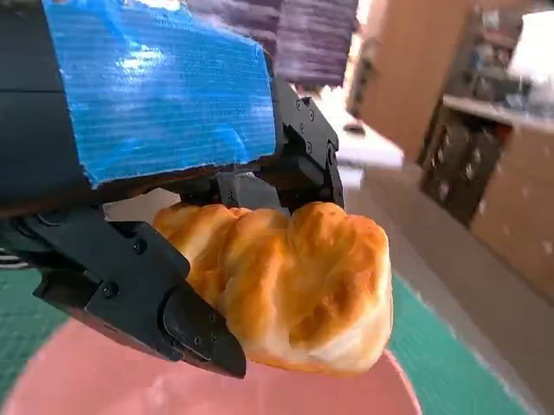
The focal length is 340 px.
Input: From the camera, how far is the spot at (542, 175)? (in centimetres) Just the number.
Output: 194.4
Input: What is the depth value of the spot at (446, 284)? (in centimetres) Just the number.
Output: 188.2
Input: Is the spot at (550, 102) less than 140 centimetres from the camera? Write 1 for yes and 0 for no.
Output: 0
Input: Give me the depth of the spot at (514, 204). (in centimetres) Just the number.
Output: 212.4
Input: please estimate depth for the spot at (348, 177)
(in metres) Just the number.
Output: 1.068
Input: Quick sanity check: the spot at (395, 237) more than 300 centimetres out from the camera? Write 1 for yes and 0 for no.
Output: 0
